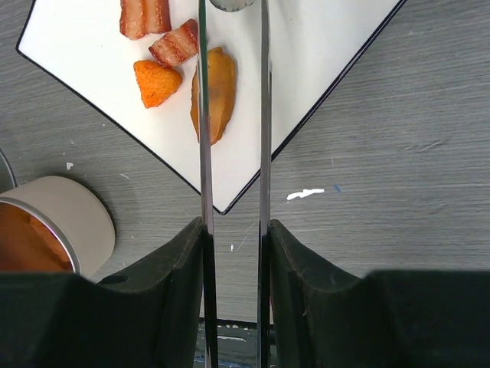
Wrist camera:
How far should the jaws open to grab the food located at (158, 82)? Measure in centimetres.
Approx. 3.2 centimetres

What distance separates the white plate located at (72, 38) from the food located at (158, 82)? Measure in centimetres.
Approx. 8.1 centimetres

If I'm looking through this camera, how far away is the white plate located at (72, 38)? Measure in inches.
Approx. 9.0 inches

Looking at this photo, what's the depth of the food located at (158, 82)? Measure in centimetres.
Approx. 21.6 centimetres

